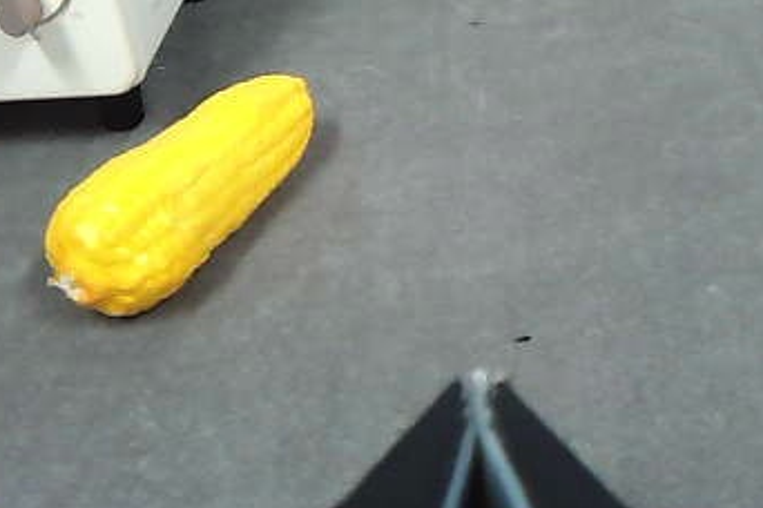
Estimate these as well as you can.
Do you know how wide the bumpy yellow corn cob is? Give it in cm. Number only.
4
